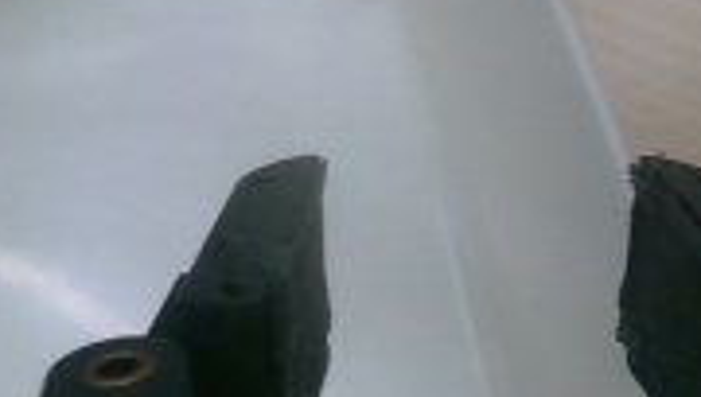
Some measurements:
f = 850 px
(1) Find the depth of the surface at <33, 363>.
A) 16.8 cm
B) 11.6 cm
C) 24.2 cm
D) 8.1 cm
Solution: C)
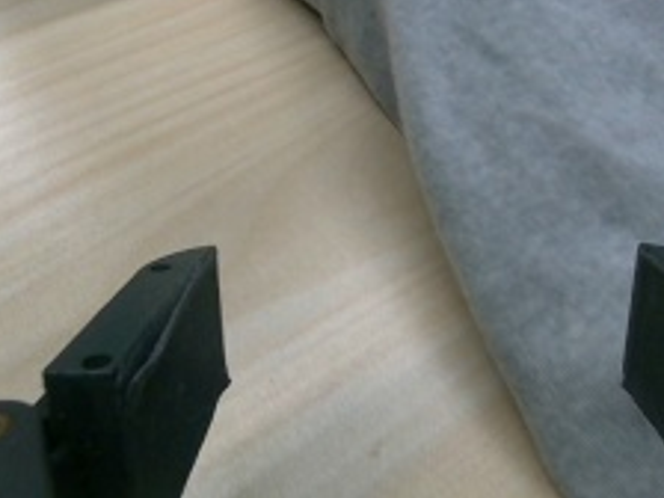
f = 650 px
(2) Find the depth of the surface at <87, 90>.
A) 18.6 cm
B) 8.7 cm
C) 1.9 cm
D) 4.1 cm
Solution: A)
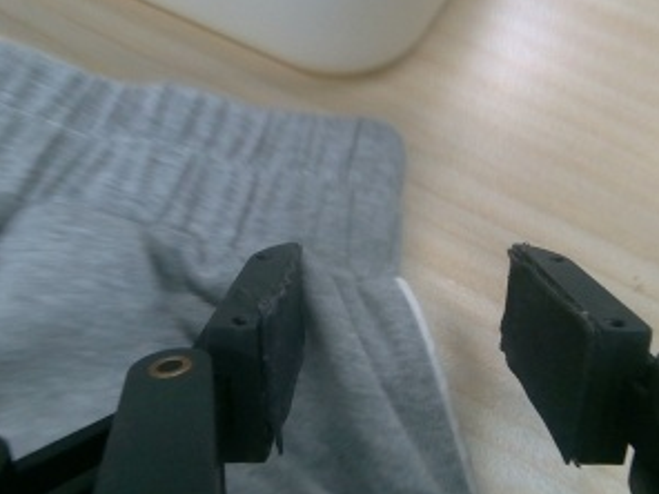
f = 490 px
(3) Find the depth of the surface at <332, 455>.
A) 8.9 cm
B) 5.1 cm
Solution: A)
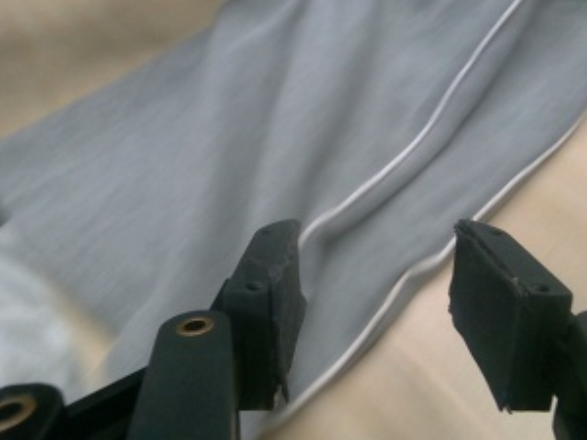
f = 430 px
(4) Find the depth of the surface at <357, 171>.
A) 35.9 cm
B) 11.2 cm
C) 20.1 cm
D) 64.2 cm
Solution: C)
